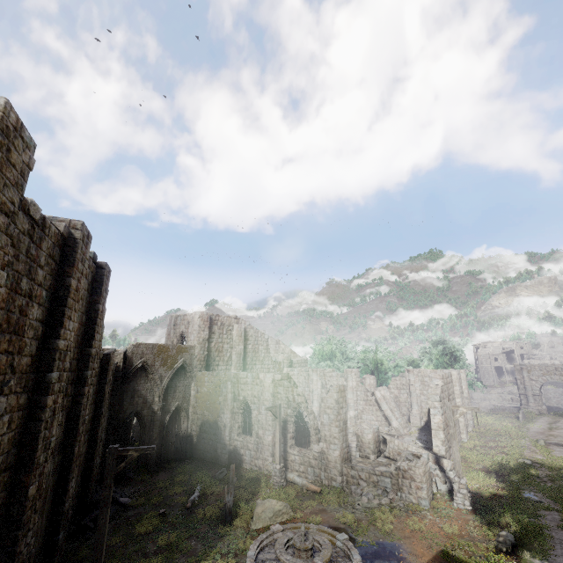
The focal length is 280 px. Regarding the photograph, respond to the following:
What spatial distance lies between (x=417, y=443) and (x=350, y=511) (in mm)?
13522

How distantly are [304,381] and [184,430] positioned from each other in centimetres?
1583

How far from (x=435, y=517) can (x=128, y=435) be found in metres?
20.4

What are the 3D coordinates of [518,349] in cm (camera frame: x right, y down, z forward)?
(5943, 1709, 7056)

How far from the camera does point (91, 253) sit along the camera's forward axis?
41.3 ft

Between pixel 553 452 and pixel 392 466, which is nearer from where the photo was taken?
pixel 392 466

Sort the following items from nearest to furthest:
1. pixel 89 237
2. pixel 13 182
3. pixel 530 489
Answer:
pixel 13 182, pixel 89 237, pixel 530 489

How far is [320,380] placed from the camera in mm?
34781

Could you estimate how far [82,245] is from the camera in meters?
9.86

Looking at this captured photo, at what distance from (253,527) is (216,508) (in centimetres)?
319

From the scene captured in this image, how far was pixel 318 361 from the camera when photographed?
4875 cm

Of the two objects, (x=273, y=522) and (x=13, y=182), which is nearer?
(x=13, y=182)

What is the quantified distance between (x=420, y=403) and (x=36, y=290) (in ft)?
117

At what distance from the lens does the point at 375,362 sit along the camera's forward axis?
129 feet

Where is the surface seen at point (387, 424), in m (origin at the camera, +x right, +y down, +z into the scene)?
(10.97, 14.80, 29.14)

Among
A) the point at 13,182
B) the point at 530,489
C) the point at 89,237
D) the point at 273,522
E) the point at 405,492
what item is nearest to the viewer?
the point at 13,182

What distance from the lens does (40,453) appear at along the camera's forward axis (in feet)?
27.0

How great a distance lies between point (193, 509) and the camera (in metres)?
15.4

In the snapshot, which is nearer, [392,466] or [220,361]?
[392,466]

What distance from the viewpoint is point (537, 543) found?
11086mm

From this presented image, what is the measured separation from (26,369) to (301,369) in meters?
32.0

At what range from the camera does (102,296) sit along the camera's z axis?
13.4 m

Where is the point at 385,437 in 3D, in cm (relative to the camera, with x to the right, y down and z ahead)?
(783, 1174, 2116)
